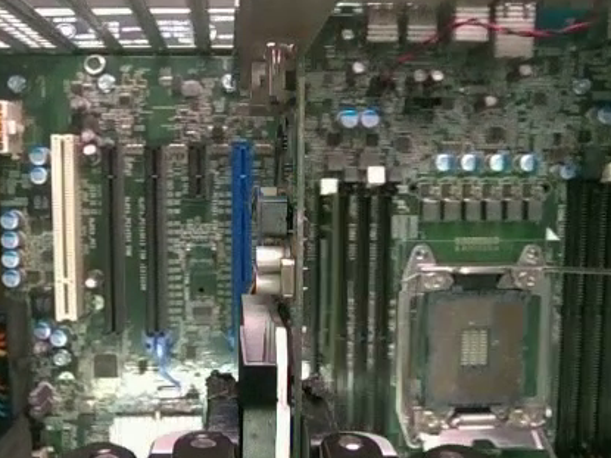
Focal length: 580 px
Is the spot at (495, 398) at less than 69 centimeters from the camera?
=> Yep
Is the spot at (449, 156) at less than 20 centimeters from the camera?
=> Nope
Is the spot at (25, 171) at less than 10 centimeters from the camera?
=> Nope
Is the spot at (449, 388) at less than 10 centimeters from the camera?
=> Nope
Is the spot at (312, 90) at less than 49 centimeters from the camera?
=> Yep
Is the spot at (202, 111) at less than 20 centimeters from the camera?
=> Nope
